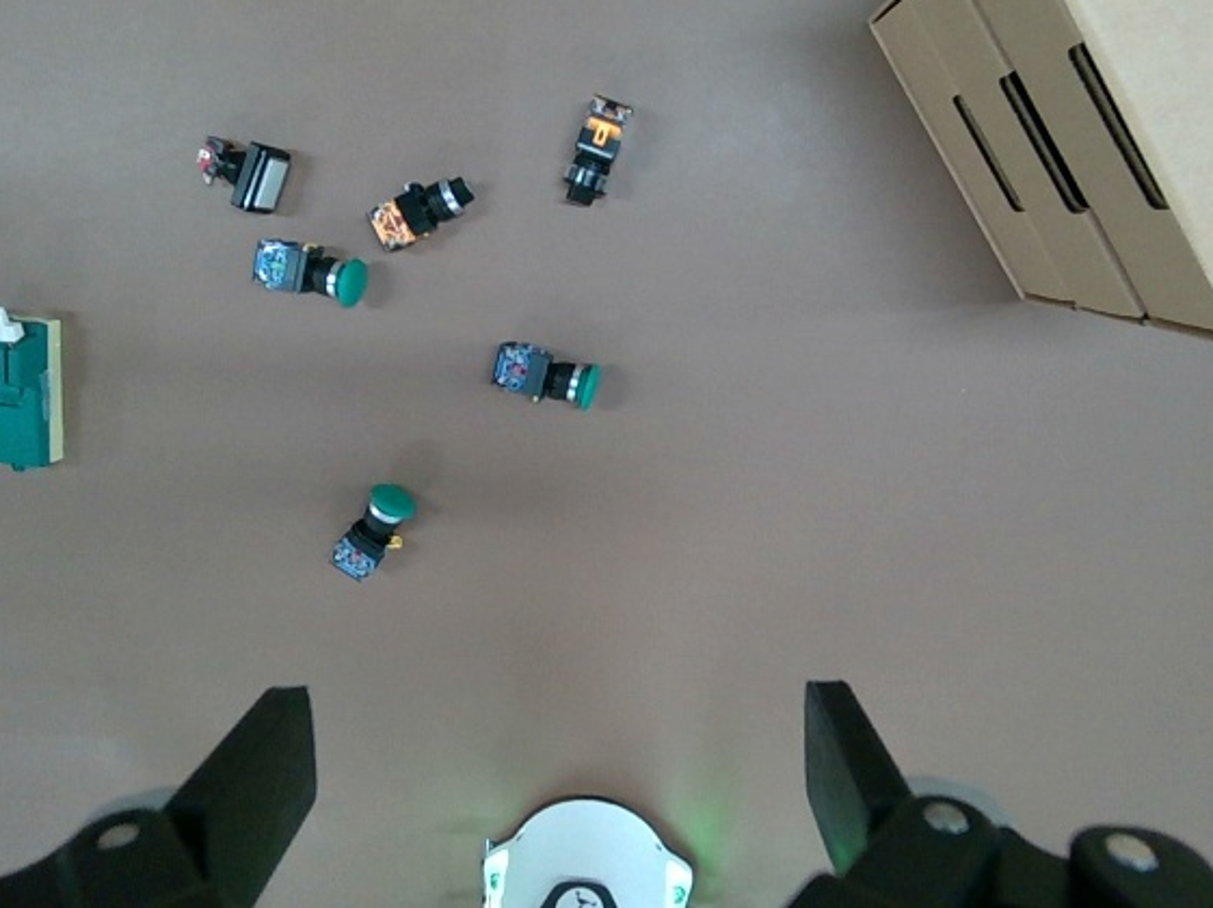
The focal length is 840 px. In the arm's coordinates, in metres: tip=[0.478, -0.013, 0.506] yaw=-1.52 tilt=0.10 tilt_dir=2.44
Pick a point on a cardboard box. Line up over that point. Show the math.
Cardboard box: pixel (1097, 65)
Spot straight below the gripper: (639, 346)
Gap right in the picture ≈ 0.218 m
Gap up in the picture ≈ 0.162 m
Picture right, in the arm's axes = (cos(yaw), sin(yaw)) = (cos(-1.52), sin(-1.52)) = (0.051, -0.999)
Picture up, in the arm's axes = (-sin(yaw), cos(yaw)) = (0.999, 0.051)
Move = gap right × picture right + gap up × picture up = 0.218 × (0.051, -0.999) + 0.162 × (0.999, 0.051) = (0.173, -0.210) m
Target = tip + move = (0.478, -0.013) + (0.173, -0.210) = (0.651, -0.223) m
Length of the move = √(0.173² + (-0.210)²) = 0.272 m
Lined up to begin with (within 0.02 m)? 0.272 ≥ 0.02, so no
